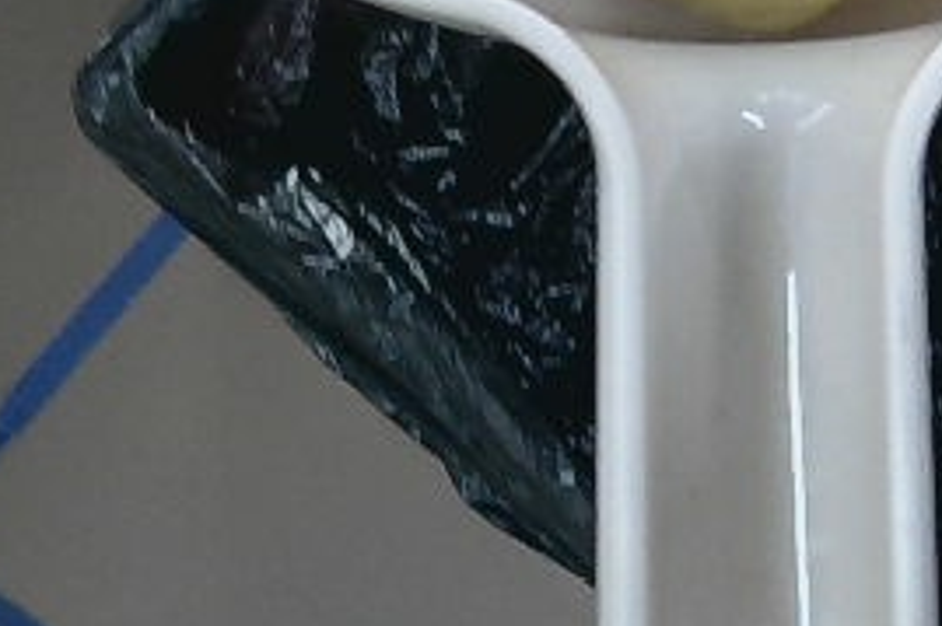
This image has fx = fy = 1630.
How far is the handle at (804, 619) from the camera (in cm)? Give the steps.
True size ≈ 2.8 cm
Edge pixels: (604, 624), (933, 616)
Apparent size = sqrt((933 - 604)^2 + (624 - 616)^2) = 329 px
Depth = focal length * true size / apparent size = 1630 * 2.8 / 329 = 13.9 cm
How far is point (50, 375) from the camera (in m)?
0.42
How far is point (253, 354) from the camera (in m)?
0.43
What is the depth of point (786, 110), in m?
0.15
